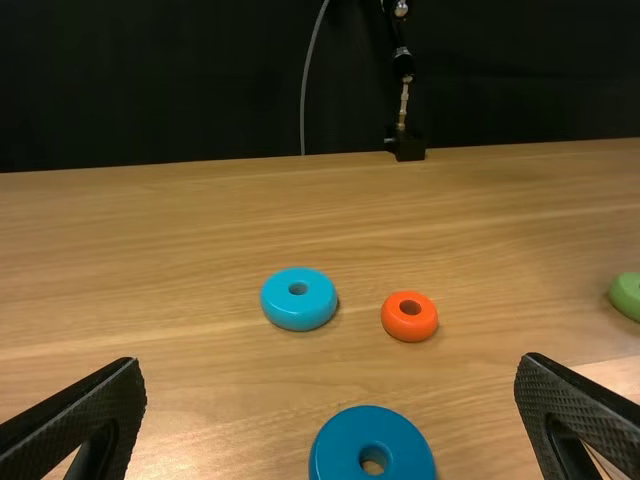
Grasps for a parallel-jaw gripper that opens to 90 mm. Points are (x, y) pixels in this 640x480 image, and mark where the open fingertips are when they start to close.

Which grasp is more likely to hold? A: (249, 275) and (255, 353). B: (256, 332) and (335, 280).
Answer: B

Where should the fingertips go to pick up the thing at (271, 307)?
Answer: [[248, 306], [349, 303]]

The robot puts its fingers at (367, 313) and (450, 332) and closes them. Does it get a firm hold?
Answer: Yes

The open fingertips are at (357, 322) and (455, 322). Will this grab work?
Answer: Yes

